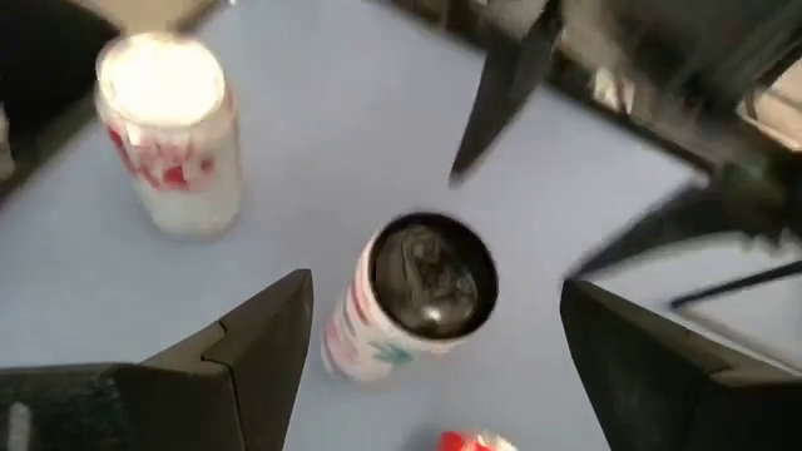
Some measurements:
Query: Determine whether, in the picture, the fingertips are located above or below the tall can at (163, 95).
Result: below
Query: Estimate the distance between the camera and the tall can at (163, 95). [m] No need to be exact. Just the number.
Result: 0.20
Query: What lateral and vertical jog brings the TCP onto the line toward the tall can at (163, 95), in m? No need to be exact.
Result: left: 0.13, up: 0.05
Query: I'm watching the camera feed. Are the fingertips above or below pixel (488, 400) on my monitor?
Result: above
